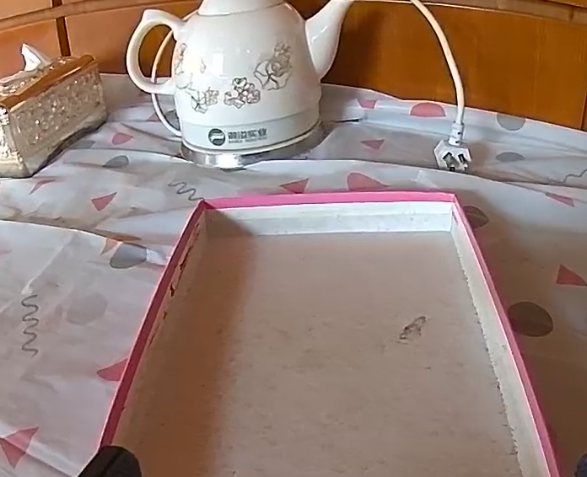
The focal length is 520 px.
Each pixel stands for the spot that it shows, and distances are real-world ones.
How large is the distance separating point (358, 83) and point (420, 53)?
0.273 feet

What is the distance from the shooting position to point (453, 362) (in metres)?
0.259

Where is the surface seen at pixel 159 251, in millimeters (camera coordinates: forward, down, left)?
(375, 8, 99)

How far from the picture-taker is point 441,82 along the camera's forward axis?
53.6 cm

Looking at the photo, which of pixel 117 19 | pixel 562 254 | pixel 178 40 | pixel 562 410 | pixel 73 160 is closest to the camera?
pixel 562 410

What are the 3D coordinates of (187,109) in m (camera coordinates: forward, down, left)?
(0.488, -0.126, 0.104)

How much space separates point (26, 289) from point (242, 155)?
0.776 ft

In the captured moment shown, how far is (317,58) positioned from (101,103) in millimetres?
320

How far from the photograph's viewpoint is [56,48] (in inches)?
29.57

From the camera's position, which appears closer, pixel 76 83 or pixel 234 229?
pixel 234 229

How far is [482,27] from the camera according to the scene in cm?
48.6

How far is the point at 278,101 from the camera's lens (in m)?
0.472

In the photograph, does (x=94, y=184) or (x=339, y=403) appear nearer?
(x=339, y=403)

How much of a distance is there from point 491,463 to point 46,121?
1.894 feet

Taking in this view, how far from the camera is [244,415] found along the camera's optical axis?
9.51 inches

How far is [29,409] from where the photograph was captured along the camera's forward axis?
25.5 cm

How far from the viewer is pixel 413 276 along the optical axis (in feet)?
1.066
